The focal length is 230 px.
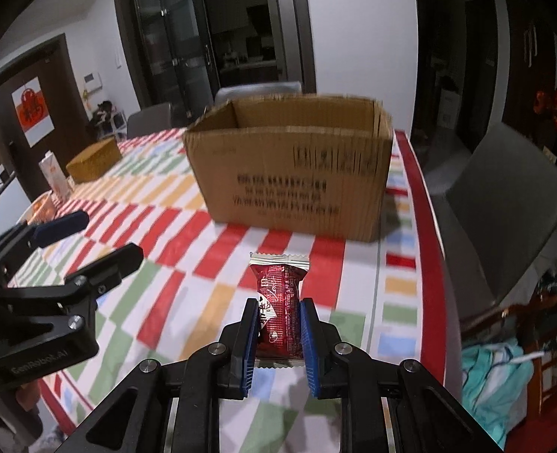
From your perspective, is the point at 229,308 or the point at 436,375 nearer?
the point at 436,375

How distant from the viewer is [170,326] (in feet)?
0.758

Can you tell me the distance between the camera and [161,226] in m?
0.365

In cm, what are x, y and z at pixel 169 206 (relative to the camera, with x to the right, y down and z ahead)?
(-20.6, -4.1, 40.4)

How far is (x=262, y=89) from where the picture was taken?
745 millimetres

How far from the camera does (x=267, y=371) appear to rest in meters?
0.188

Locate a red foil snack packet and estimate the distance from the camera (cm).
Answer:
(278, 299), 10.6 cm

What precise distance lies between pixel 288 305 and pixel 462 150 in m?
3.062

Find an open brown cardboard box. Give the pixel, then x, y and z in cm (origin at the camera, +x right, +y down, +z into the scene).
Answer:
[294, 171], at (1.7, -5.7, 23.5)

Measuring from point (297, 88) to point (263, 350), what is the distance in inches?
32.21

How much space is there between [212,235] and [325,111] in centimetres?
24.9

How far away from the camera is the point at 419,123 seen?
2.553 meters

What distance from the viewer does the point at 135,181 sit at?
0.521 m

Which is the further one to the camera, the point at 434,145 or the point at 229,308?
the point at 434,145

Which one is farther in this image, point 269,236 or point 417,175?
point 417,175

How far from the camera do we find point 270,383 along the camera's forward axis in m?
0.179

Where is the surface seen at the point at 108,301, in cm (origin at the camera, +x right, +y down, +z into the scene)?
(-25.3, 10.6, 26.0)

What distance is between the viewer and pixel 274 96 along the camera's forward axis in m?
0.315

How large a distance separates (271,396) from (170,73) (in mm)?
2137
